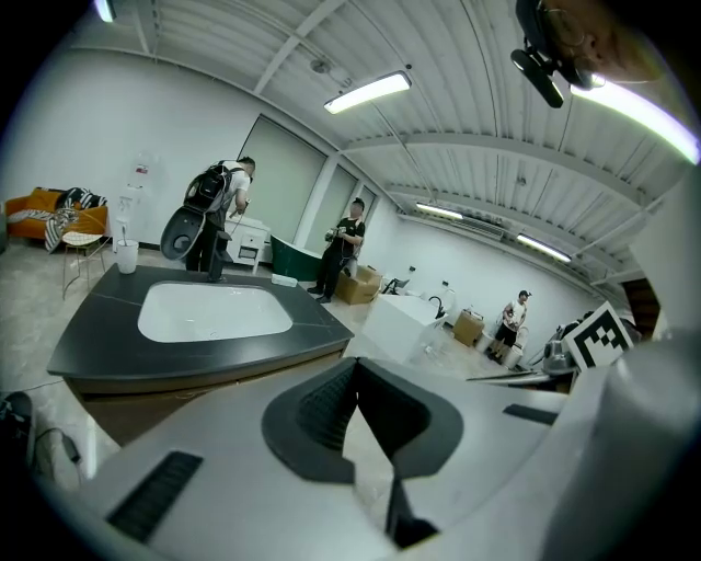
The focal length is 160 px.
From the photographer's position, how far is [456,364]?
2272 mm

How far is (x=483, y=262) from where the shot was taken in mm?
3782

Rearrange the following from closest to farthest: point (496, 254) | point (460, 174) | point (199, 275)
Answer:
point (199, 275)
point (460, 174)
point (496, 254)

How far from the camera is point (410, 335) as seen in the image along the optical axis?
175.0 cm

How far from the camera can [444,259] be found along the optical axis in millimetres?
4468

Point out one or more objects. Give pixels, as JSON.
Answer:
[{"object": "white cup", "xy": [127, 258]}, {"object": "counter", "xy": [99, 340]}]

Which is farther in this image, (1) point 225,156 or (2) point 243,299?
(1) point 225,156

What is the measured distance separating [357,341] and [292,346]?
1.652 m

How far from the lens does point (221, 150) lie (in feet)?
5.660

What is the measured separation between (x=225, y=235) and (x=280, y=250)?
2336 mm

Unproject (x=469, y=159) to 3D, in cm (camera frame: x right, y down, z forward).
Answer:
(172.2, -177.1, 184.3)

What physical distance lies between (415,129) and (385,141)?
573 mm

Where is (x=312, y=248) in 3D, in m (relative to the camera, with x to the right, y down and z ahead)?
(-0.964, -0.700, 3.773)

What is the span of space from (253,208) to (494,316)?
598.4 cm

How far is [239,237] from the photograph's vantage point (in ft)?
6.903

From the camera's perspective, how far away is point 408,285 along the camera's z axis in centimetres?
510.4

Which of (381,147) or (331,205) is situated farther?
(331,205)

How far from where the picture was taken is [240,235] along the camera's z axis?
2101 mm
